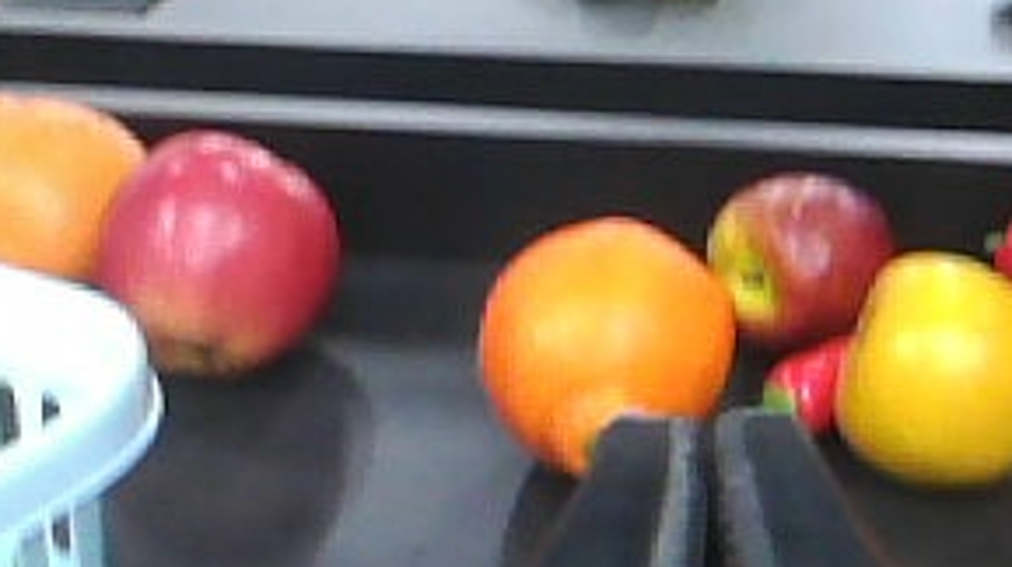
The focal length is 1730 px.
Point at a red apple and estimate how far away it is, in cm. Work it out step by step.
Pixel: (222, 243)
Edges: (150, 153), (286, 348)
Size in the image = √((286 − 150)² + (348 − 153)²) = 238 px
Real size ≈ 9.6 cm
Depth = focal length × real size / size in the image = 1730 × 9.6 / 238 = 69.8 cm
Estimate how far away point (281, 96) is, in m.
0.908
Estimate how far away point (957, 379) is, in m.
0.601
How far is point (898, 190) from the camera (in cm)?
77.2
